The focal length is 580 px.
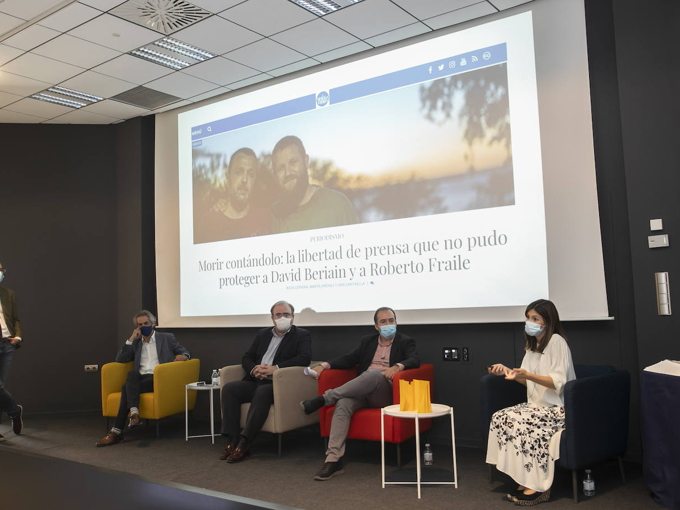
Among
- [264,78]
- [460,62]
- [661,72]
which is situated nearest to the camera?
[661,72]

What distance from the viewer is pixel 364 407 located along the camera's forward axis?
4.08 metres

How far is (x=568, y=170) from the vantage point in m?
4.02

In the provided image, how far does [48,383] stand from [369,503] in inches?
187

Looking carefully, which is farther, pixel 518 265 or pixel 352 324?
pixel 352 324

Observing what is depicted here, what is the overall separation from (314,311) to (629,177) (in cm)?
273

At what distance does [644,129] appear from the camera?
3693mm

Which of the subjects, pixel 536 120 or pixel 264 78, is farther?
pixel 264 78

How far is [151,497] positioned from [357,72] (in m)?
4.28

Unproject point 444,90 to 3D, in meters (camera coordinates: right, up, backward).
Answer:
(0.83, 1.30, -4.55)

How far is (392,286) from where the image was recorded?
4.71 m

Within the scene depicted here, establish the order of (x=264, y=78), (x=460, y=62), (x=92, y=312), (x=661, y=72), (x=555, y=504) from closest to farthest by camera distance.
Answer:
(x=555, y=504) < (x=661, y=72) < (x=460, y=62) < (x=264, y=78) < (x=92, y=312)

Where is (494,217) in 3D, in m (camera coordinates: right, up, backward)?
(1.15, 0.28, -4.28)

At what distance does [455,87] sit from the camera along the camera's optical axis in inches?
177

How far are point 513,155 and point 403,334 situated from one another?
1.57 m

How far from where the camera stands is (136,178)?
21.8ft

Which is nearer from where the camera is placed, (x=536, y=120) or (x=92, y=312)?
(x=536, y=120)

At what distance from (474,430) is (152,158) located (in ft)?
15.2

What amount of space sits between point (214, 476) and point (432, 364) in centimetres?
178

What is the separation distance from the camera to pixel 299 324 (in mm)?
5230

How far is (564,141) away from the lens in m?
4.06

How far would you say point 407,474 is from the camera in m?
3.72

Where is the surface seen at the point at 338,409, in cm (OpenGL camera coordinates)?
(-1, -105, -392)
